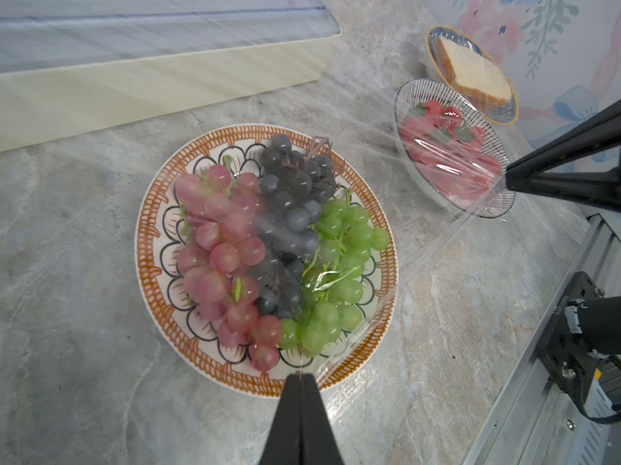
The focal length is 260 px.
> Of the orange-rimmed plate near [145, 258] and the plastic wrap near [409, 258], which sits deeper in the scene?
Farther: the plastic wrap
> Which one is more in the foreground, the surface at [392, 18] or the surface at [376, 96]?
Should be the surface at [376, 96].
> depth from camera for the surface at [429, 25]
That's 55 cm.
